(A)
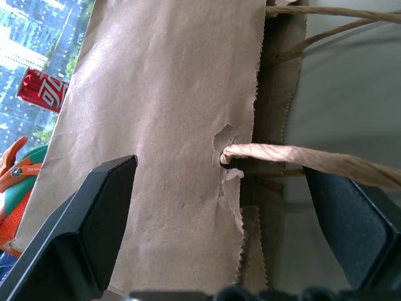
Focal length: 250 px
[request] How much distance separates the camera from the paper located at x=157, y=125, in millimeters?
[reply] 128 millimetres
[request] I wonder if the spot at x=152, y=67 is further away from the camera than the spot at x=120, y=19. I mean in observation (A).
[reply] no
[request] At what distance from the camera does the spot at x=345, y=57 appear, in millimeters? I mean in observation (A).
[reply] 134 millimetres
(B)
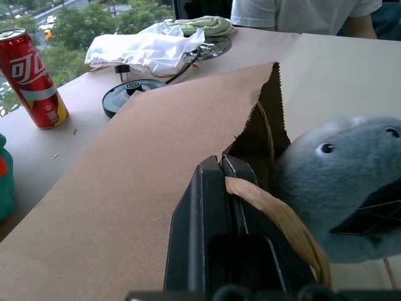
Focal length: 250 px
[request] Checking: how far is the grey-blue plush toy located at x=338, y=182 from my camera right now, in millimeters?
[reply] 111 millimetres
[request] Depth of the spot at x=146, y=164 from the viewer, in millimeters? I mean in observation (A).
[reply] 125 millimetres
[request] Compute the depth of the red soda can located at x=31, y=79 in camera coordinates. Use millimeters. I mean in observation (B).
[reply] 360 millimetres
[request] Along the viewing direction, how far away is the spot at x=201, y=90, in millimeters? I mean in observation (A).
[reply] 123 millimetres
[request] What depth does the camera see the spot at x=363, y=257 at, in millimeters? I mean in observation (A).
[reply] 67 millimetres
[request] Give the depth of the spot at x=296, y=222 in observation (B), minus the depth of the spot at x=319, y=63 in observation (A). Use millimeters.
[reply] -80 millimetres
